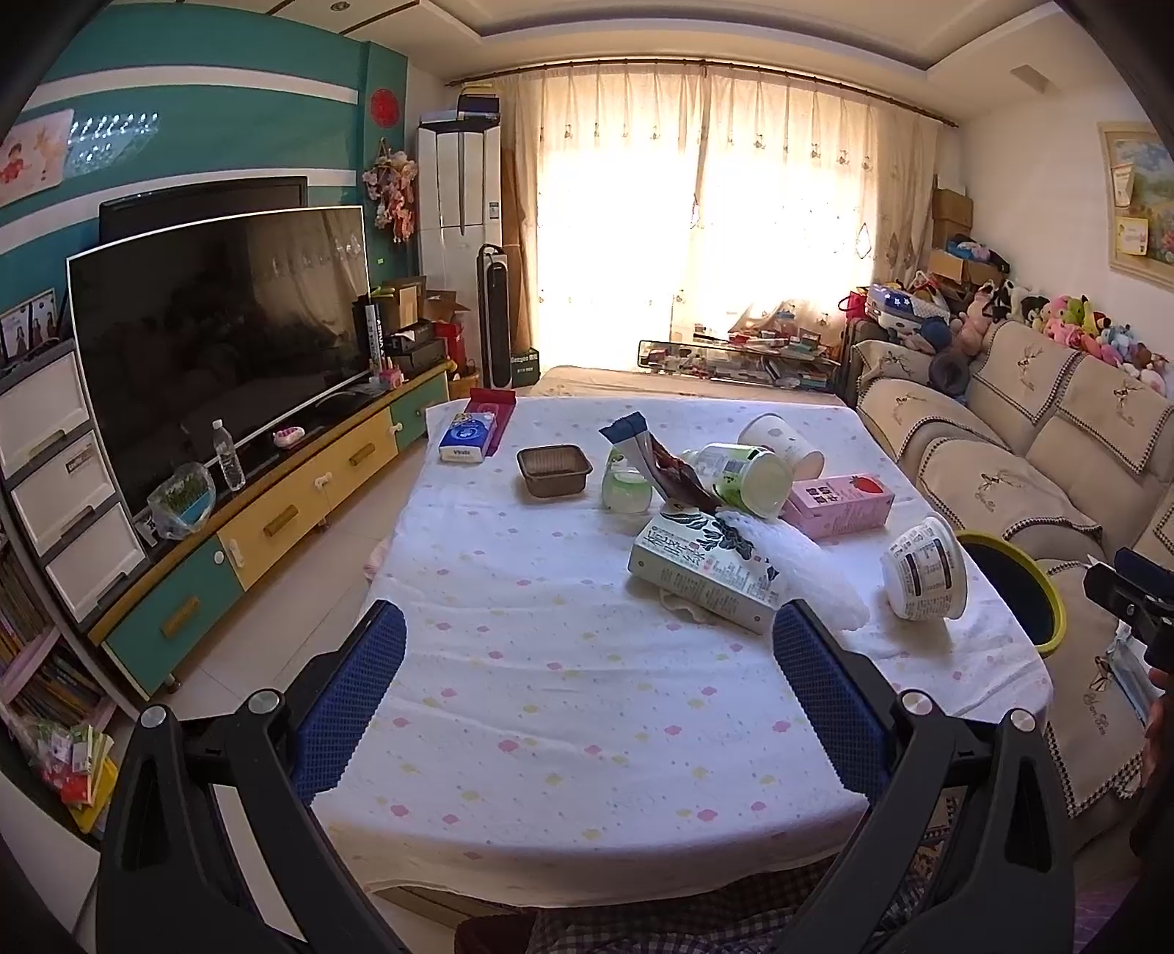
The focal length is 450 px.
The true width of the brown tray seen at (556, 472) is 7.3 cm.
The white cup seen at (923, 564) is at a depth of 26.7 cm.
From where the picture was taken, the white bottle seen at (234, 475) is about 112.2 cm away.
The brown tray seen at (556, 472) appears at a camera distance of 48.3 cm.
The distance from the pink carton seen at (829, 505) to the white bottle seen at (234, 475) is 153.0 cm.
